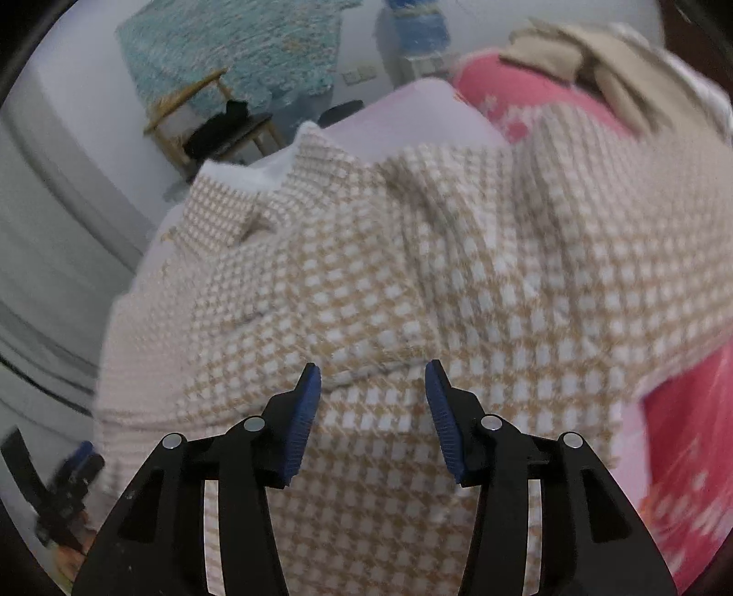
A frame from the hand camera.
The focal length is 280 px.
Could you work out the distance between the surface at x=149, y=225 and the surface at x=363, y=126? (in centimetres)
142.3 cm
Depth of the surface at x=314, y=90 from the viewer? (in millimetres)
1146 mm
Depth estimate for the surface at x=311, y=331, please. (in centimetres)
16.9 cm
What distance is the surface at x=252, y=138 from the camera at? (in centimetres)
83.6 cm
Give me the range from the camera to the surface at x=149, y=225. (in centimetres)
109.0 cm
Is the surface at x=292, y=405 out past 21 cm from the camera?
No
